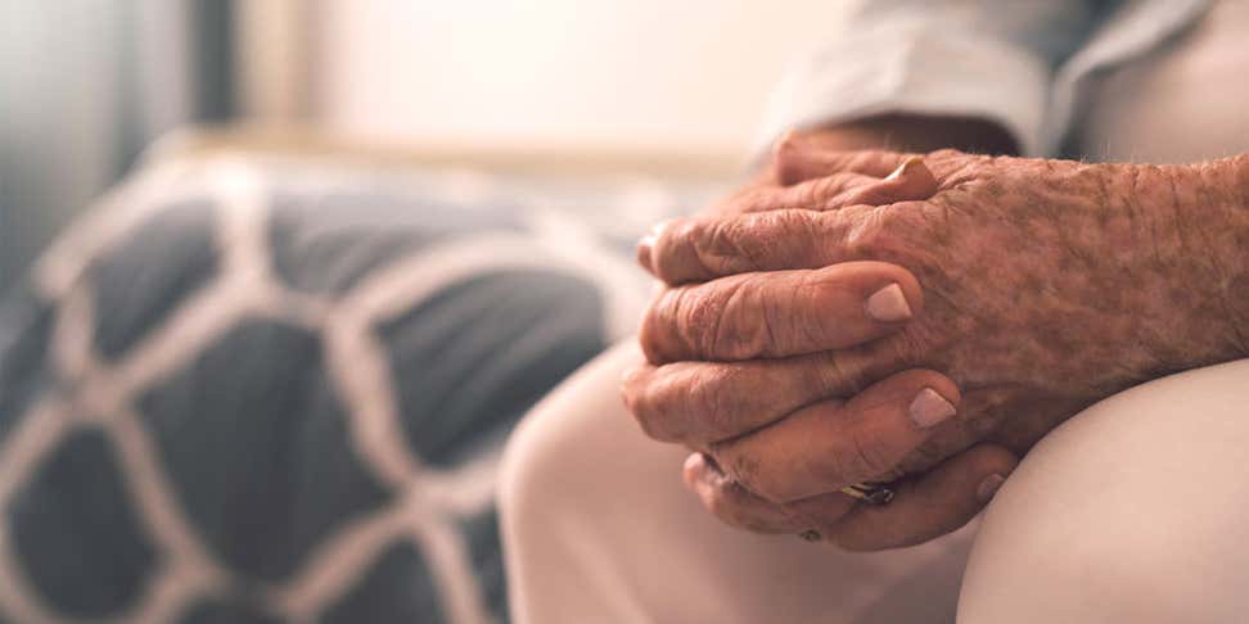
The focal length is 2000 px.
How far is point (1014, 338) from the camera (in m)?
0.484
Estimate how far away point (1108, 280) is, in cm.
47.9
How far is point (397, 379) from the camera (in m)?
0.826
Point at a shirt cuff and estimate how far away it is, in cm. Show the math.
Pixel: (914, 82)
Endpoints: (778, 85), (1047, 80)
Size in pixels = sqrt((1047 - 778)^2 + (85 - 80)^2) = 269 px
Actual size ≈ 8.5 cm
Depth = focal length * actual size / size in pixels = 2000 * 8.5 / 269 = 63.2 cm
